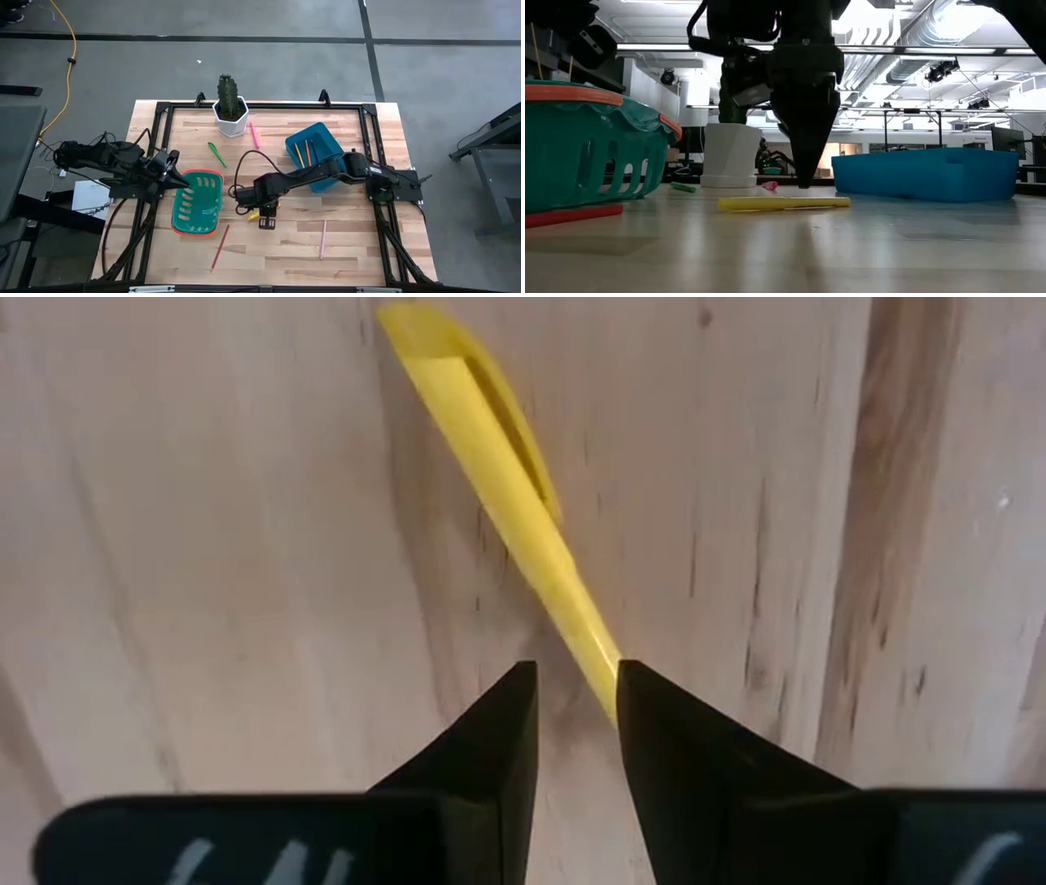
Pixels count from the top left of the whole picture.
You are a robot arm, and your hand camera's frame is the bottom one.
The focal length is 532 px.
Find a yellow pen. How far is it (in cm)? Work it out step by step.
Position in the image: (497, 460)
Endpoints: (491, 519), (552, 484)
Apparent size = sqrt((552 - 491)^2 + (519 - 484)^2) = 70 px
True size: about 1.5 cm
Distance = focal length * true size / apparent size = 532 * 1.5 / 70 = 11.4 cm
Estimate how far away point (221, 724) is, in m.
0.15
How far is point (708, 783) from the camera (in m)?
0.06
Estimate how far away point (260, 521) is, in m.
0.13
